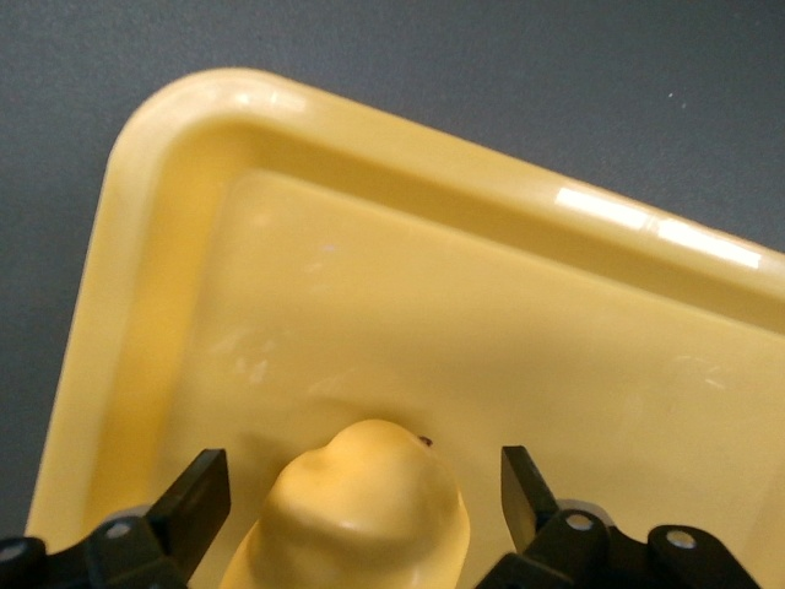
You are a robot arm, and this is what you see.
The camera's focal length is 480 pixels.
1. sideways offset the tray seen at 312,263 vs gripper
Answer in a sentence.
The lateral move that lines the hand up with the tray seen at 312,263 is 1.9 cm to the left.
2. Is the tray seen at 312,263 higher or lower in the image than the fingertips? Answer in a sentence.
In the image, the tray seen at 312,263 appears higher than the fingertips.
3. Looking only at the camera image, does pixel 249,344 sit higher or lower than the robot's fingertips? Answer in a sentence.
Pixel 249,344 is higher in the camera image.
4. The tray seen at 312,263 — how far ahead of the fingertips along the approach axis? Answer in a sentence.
The forward distance from the fingertips along the tool axis to the tray seen at 312,263 is 0.9 cm.
